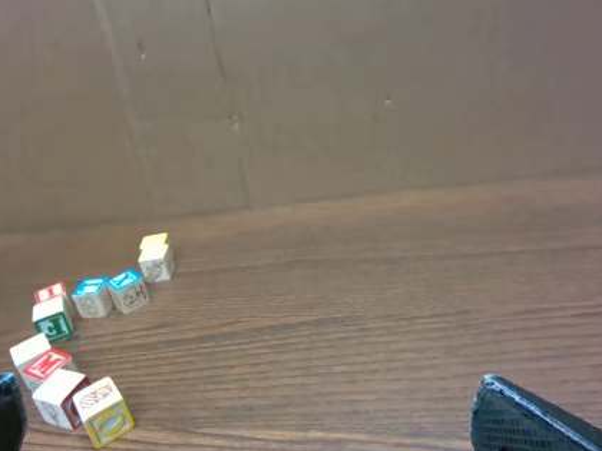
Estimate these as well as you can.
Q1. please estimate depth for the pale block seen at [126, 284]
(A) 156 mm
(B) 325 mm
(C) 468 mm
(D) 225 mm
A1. (C)

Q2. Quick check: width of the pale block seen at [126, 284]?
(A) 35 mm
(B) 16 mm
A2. (A)

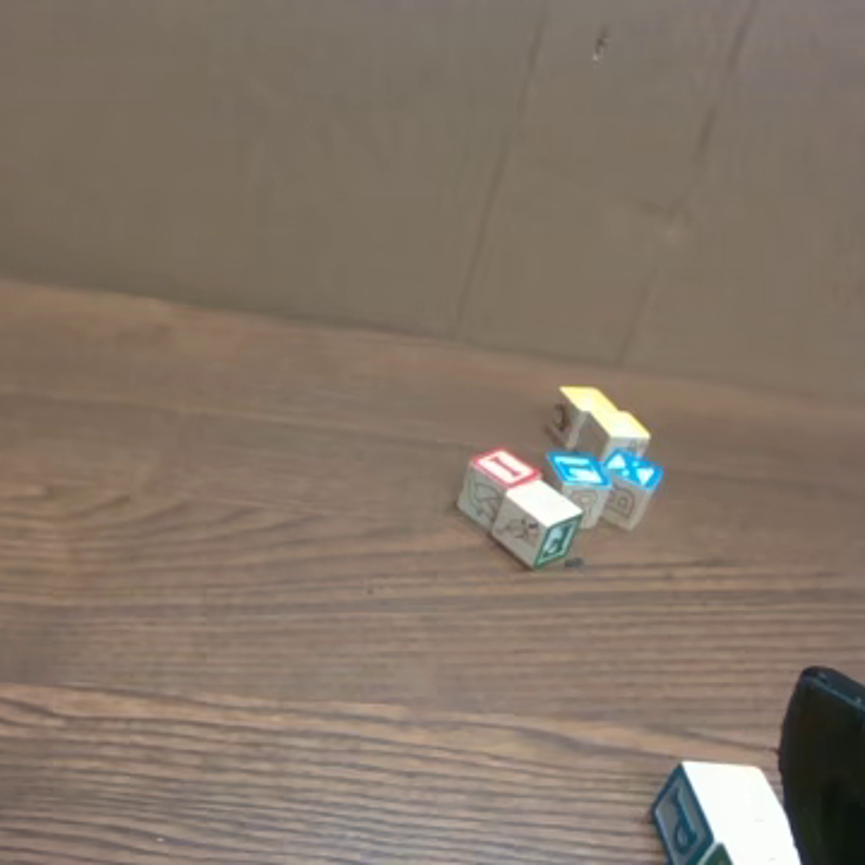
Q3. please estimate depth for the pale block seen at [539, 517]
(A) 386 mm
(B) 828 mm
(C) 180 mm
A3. (A)

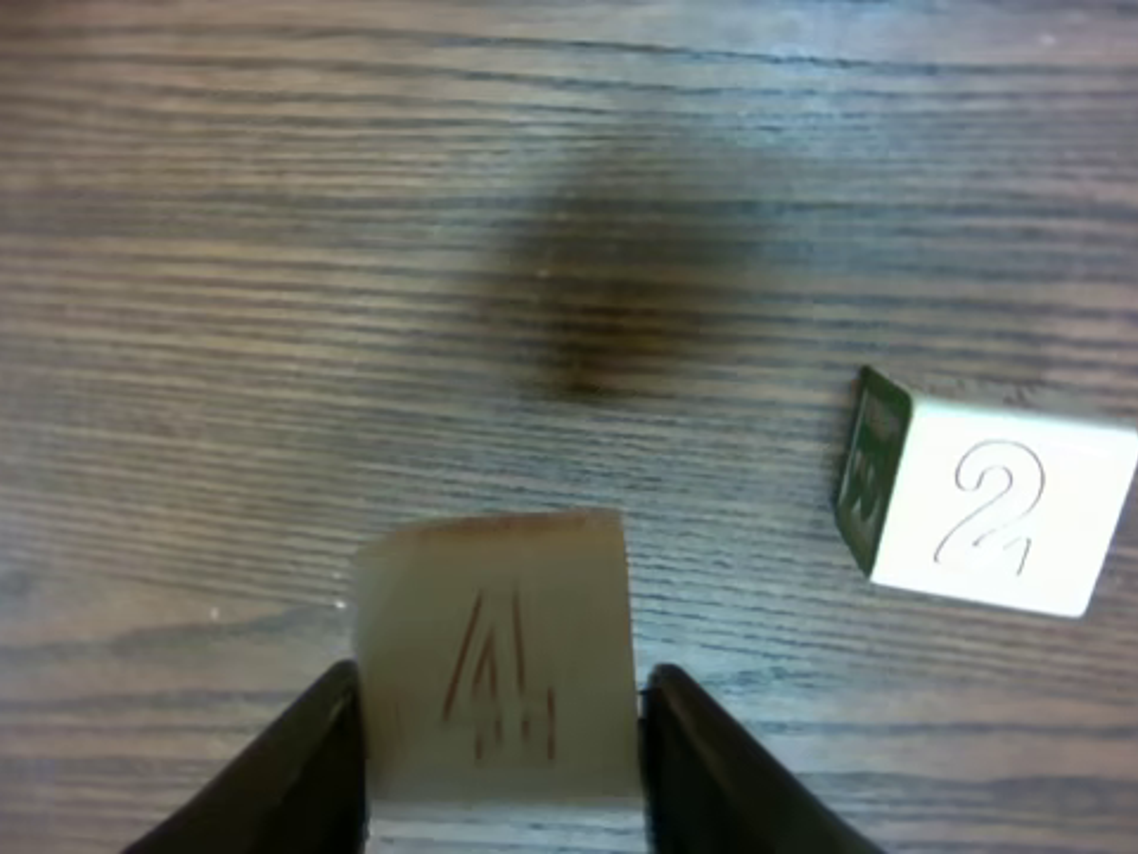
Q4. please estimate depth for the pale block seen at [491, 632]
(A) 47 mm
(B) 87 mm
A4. (B)

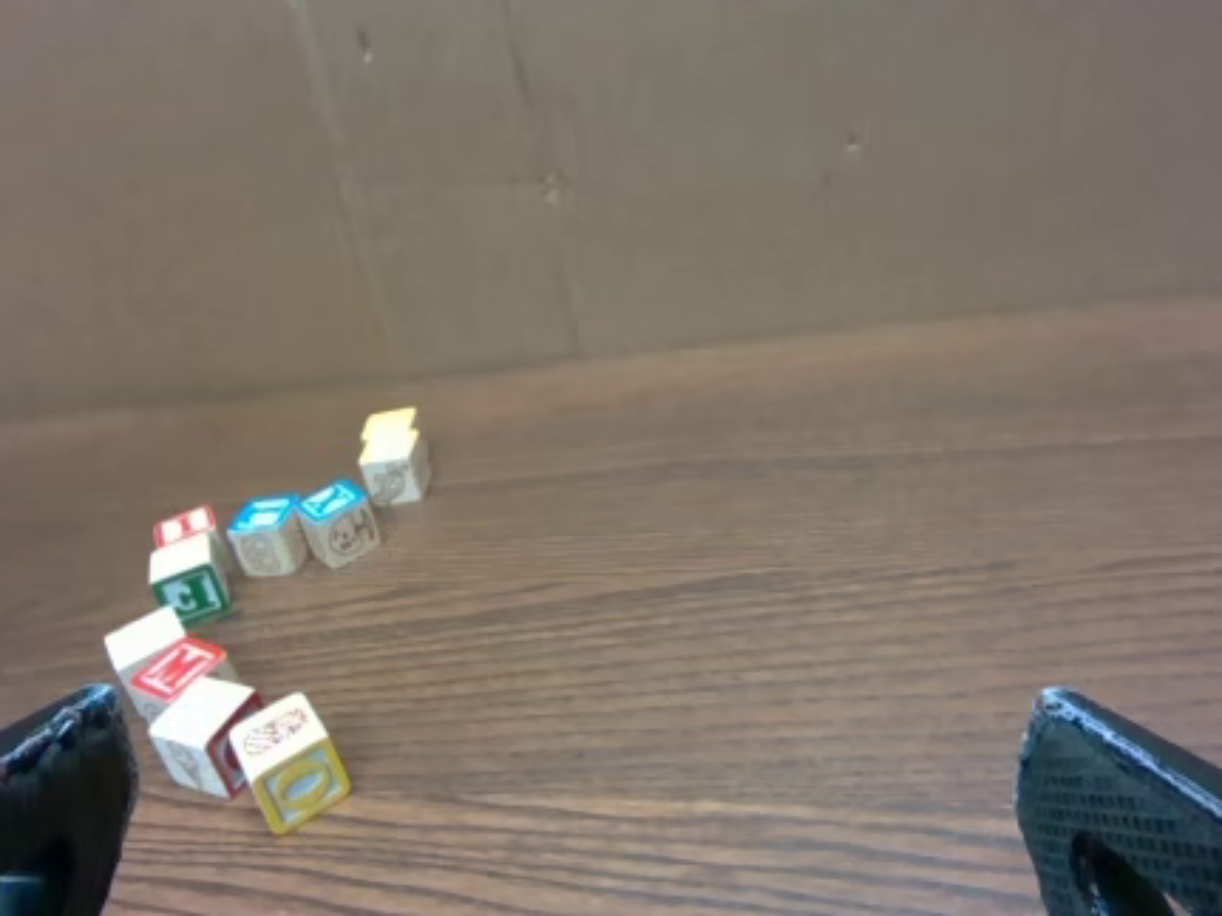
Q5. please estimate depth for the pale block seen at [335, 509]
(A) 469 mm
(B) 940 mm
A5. (A)

